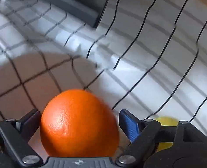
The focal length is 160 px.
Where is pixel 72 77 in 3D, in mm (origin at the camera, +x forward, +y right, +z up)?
(213, -40, 8)

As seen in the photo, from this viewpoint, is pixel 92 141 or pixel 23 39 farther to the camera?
pixel 23 39

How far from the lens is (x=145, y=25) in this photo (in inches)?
8.91

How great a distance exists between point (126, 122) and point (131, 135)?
0.012 meters

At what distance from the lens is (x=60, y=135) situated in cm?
9.6

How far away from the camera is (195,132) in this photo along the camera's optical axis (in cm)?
7.7

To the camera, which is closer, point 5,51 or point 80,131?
point 80,131

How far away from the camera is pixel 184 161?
0.183ft

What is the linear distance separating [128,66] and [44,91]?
0.121 metres

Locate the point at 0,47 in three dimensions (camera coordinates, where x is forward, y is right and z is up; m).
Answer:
(0.156, -0.117, 0.042)

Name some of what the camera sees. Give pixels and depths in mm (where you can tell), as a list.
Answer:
- yellow-green fruit [165,122]
- orange [79,122]: 98 mm

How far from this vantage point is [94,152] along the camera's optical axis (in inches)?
3.82

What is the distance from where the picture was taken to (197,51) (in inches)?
8.12

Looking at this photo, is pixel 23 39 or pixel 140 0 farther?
pixel 140 0

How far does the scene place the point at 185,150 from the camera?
2.47 inches

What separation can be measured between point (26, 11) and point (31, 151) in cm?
31.0

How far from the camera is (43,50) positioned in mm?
187

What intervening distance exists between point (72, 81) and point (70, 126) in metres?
0.121
